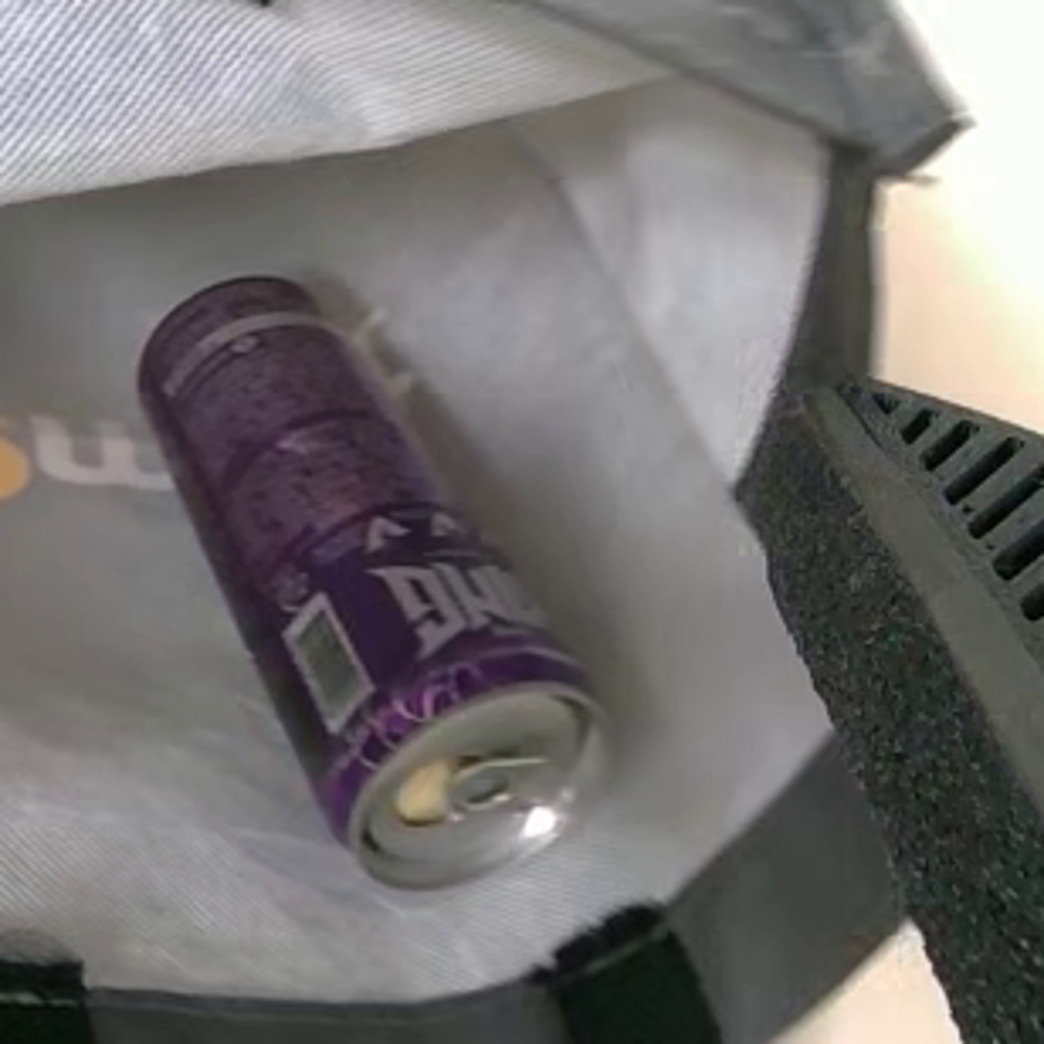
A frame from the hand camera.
Is the can at (x=435, y=713) small enough across to fit a 10 cm opening?
=> yes
Range to the can at (x=435, y=713)?
=> 24.0 cm
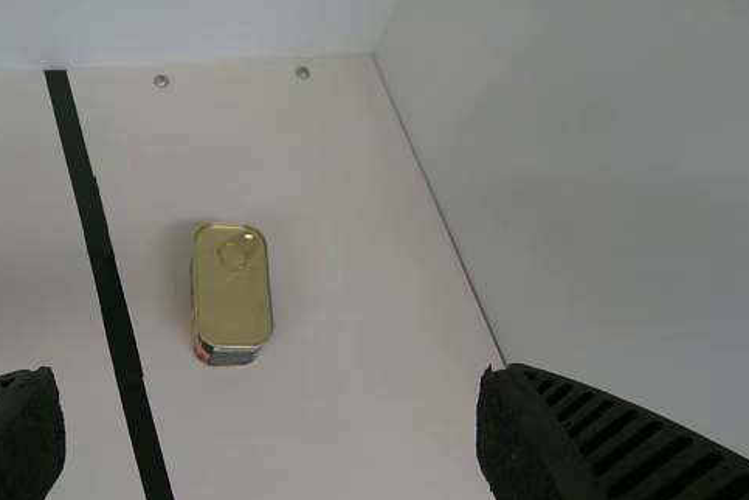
Range to the can at (x=228, y=270)?
=> 45.2 cm
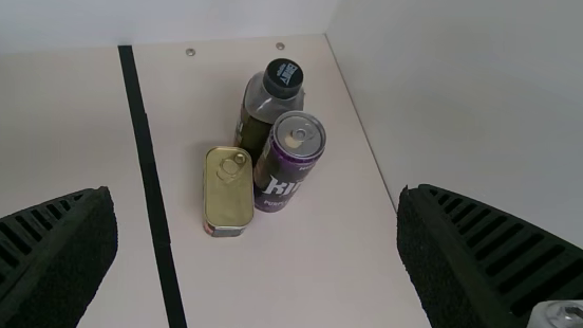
Range to the dark strip at (x=139, y=119)?
=> 54.1 cm
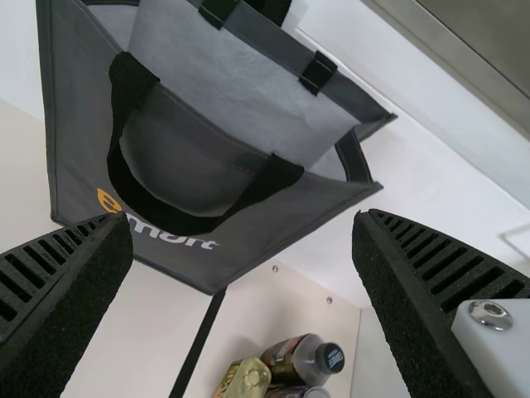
Range to the black strap at (x=320, y=70)?
=> 32.0 cm
